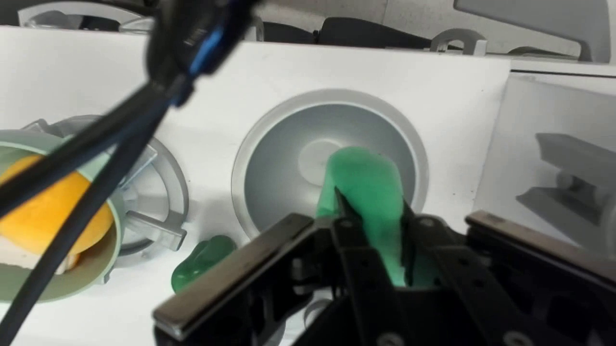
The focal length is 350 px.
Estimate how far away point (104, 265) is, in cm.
23.0
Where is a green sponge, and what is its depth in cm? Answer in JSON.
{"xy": [362, 172], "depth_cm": 15.8}
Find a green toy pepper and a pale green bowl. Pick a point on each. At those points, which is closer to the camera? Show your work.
Green toy pepper: at (217, 248), depth ~ 27.7 cm
Pale green bowl: at (22, 142), depth ~ 19.2 cm
Comparison: 19.2 < 27.7
Closer: pale green bowl
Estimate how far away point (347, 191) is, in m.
0.155
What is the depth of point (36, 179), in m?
0.150
